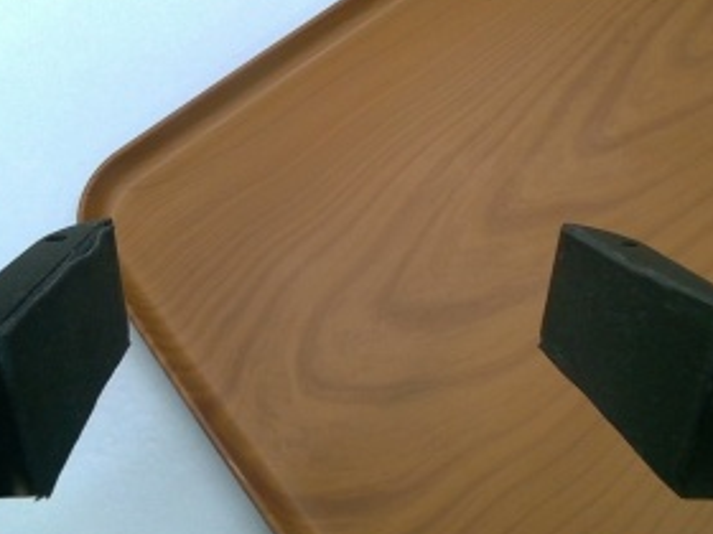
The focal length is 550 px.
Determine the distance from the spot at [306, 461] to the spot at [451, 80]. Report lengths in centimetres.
16.9
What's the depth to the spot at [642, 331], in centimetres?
8.9
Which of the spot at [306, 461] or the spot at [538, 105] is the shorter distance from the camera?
spot at [306, 461]
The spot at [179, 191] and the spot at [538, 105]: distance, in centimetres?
15.4
